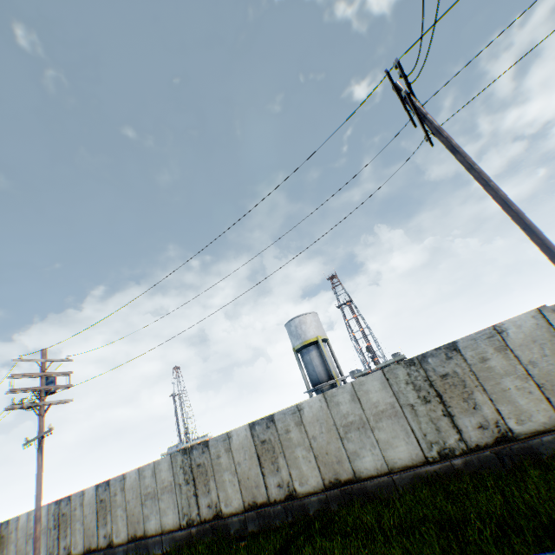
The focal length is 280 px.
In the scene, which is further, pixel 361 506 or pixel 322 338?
pixel 322 338

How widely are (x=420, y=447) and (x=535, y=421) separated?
3151mm

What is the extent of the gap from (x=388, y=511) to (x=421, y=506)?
4.09 feet

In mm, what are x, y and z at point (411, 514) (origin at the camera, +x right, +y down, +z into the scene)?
(3497, 6190, 7242)

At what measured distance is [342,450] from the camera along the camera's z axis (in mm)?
9836

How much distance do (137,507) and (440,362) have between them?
15.6 metres

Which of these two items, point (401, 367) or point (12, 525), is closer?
point (401, 367)

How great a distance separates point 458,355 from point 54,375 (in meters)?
17.1

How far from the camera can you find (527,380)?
26.0 feet

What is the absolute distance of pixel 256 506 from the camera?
10836mm

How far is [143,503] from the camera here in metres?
13.6

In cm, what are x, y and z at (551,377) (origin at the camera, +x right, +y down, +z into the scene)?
(761, 278, 771)

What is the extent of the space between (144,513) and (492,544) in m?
14.9

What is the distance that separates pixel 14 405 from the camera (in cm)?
1130

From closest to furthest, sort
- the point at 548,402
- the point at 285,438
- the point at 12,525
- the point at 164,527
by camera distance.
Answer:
the point at 548,402
the point at 285,438
the point at 164,527
the point at 12,525

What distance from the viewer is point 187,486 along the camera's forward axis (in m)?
12.6

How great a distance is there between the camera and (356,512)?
8375 millimetres

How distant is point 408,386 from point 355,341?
73.8 meters

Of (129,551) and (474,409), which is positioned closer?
(474,409)

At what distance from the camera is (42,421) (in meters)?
11.8

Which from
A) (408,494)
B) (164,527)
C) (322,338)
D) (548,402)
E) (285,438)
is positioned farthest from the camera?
(322,338)

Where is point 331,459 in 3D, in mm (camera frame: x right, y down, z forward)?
(1941, 6506, 9938)

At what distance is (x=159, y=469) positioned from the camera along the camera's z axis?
1361 centimetres
